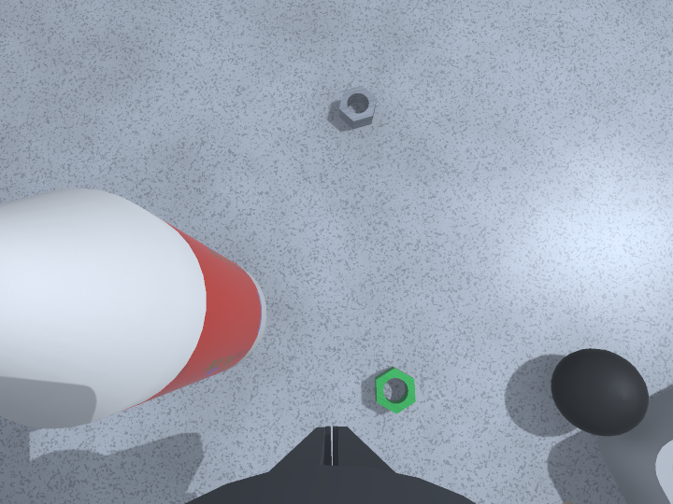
* **the ball at [599, 392] camera range:** 7.5 in
* **depth at the bottle at [111, 308]:** 3.6 in
* **the surface at [626, 41]/the nut at [399, 402] farther from lens:** the surface at [626, 41]
* **3D distance between the ball at [599, 392] and the bottle at [111, 308]:** 7.7 in
* **farther target (the surface at [26, 50], the surface at [557, 497]):** the surface at [26, 50]
* **spatial distance the surface at [557, 497] to the nut at [399, 402]:** 3.6 in
* **the surface at [392, 412] depth estimate:** 8.9 in
* **depth of the surface at [606, 70]:** 10.1 in
